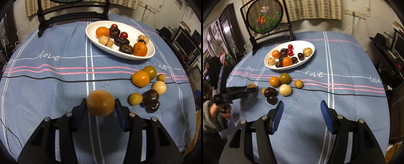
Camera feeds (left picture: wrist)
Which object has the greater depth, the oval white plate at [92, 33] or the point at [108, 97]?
oval white plate at [92, 33]

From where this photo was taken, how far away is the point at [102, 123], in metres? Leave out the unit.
0.123

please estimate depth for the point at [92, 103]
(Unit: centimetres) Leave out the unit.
10.5

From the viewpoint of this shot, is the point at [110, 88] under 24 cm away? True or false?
true

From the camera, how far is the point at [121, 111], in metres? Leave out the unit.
0.085

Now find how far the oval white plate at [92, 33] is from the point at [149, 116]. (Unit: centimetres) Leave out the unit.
28.8

